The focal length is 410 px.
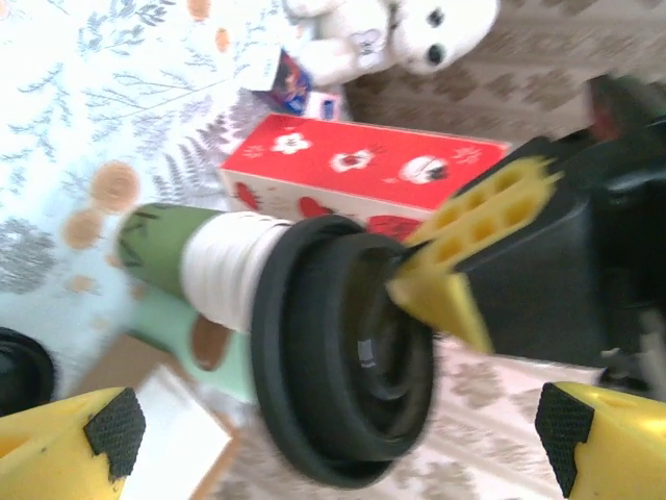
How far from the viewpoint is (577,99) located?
556 millimetres

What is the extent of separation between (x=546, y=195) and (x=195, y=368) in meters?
0.319

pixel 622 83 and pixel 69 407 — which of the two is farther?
pixel 622 83

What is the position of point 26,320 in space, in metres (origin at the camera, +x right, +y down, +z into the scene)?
(-0.218, 0.050, 0.283)

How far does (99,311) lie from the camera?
33.5 cm

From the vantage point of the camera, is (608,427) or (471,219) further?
(471,219)

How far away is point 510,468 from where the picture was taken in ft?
1.705

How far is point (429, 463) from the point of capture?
544mm

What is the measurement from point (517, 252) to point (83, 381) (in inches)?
14.00

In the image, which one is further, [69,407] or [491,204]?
[491,204]

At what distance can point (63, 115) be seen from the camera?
27.4 cm

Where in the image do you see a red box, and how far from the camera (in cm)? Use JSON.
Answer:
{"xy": [354, 172], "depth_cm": 38.3}

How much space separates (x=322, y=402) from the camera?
0.342ft

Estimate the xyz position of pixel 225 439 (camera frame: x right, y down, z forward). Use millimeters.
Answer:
(-129, 221, 471)

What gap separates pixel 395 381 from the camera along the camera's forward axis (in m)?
0.134

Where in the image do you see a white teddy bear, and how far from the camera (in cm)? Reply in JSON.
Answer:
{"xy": [406, 31], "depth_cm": 42.7}

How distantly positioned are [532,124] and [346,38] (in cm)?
33.2

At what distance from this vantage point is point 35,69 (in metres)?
0.253
